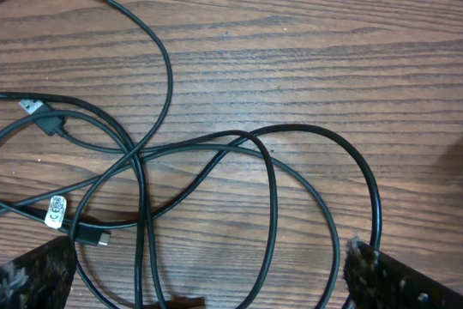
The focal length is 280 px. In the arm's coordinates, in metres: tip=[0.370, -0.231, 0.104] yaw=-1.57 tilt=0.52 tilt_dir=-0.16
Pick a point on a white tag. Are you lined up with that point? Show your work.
White tag: at (57, 205)
Spot straight below the gripper: (197, 209)
Error right in the picture ≈ -0.096 m
Error up in the picture ≈ 0.003 m
Picture right, in the arm's axes = (cos(yaw), sin(yaw)) = (cos(-1.57), sin(-1.57)) = (0.001, -1.000)
Picture up, in the arm's axes = (-sin(yaw), cos(yaw)) = (1.000, 0.001)
Move = error right × picture right + error up × picture up = -0.096 × (0.001, -1.000) + 0.003 × (1.000, 0.001) = (0.003, 0.096) m
Target = tip + move = (0.370, -0.231) + (0.003, 0.096) = (0.373, -0.135) m
Length of the move = √(0.003² + 0.096²) = 0.096 m
Lined up (within 0.02 m)? 0.096 ≥ 0.02, so no
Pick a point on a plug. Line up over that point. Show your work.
Plug: at (51, 124)
Spot straight below the gripper: (197, 209)
Error right in the picture ≈ -0.103 m
Error up in the picture ≈ 0.059 m
Picture right, in the arm's axes = (cos(yaw), sin(yaw)) = (cos(-1.57), sin(-1.57)) = (0.001, -1.000)
Picture up, in the arm's axes = (-sin(yaw), cos(yaw)) = (1.000, 0.001)
Move = error right × picture right + error up × picture up = -0.103 × (0.001, -1.000) + 0.059 × (1.000, 0.001) = (0.059, 0.103) m
Target = tip + move = (0.370, -0.231) + (0.059, 0.103) = (0.429, -0.128) m
Length of the move = √(0.059² + 0.103²) = 0.119 m
Already lined up (within 0.02 m)? 0.119 ≥ 0.02, so no
